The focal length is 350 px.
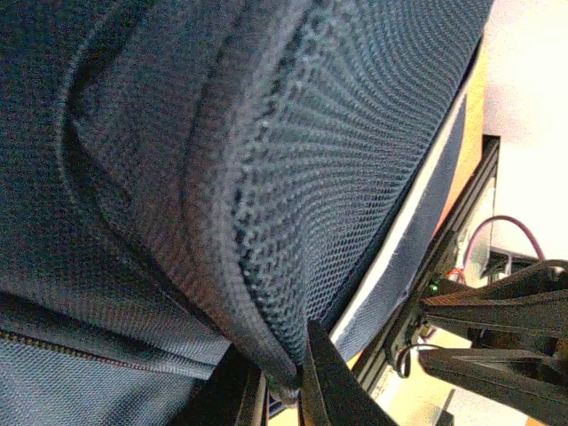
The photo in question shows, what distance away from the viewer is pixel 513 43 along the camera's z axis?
484 mm

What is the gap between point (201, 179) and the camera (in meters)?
0.06

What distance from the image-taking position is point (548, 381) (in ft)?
0.50

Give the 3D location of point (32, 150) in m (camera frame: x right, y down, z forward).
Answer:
(-0.060, -0.016, 0.083)

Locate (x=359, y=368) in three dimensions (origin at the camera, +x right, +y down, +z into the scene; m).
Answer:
(0.083, 0.160, 0.360)

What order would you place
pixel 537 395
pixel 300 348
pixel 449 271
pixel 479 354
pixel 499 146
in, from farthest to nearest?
pixel 499 146 → pixel 449 271 → pixel 479 354 → pixel 537 395 → pixel 300 348

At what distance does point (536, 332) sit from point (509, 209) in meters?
0.63

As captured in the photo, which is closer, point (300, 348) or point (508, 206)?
point (300, 348)

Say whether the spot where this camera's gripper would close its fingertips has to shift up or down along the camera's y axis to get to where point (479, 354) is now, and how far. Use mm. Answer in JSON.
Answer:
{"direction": "down", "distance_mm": 29}

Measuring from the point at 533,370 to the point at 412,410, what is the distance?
476 millimetres

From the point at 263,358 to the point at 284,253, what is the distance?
0.94 inches

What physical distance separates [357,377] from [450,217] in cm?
25.9

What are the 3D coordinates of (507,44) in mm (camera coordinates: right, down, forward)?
(323, -242, 489)

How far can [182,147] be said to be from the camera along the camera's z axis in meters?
0.06

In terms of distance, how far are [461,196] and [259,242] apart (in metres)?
0.51

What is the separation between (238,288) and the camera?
68 mm

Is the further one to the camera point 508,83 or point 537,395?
point 508,83

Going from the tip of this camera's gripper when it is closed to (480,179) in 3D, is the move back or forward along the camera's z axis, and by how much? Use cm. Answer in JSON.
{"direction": "forward", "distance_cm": 45.3}

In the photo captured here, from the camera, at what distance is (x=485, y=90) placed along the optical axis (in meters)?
0.55

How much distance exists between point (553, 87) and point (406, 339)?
414 mm

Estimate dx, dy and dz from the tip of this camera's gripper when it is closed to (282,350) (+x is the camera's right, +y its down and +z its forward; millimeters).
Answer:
(0, -3, -16)

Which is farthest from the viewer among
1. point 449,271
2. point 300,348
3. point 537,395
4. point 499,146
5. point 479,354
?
point 499,146

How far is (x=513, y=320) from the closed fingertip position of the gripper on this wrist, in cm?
9.9

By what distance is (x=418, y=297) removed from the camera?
0.43 metres

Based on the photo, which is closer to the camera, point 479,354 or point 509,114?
point 479,354

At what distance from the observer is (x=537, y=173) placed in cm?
58.2

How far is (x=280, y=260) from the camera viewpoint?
2.92 inches
